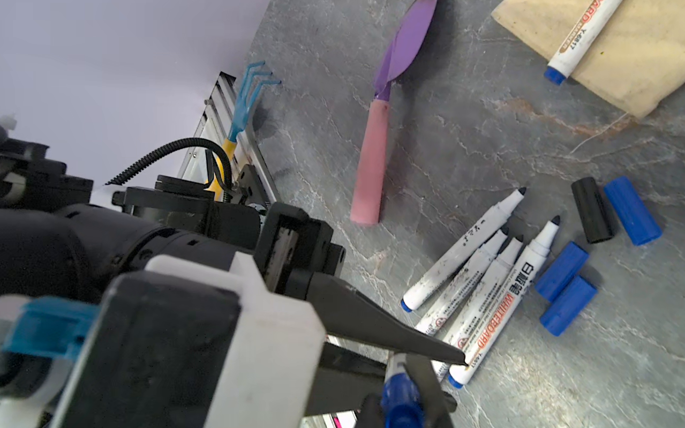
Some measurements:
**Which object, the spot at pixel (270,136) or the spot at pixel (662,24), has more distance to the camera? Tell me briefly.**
I think the spot at pixel (270,136).

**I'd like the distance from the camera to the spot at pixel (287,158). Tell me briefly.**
It's about 0.457 meters away.

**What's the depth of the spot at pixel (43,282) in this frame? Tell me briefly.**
About 0.141 meters from the camera.

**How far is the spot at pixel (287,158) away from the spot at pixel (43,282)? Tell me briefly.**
Straight line: 0.330 meters.

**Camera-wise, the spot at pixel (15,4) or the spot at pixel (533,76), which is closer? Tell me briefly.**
The closer one is the spot at pixel (533,76).

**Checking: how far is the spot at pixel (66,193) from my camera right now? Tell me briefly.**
I'd estimate 0.217 meters.

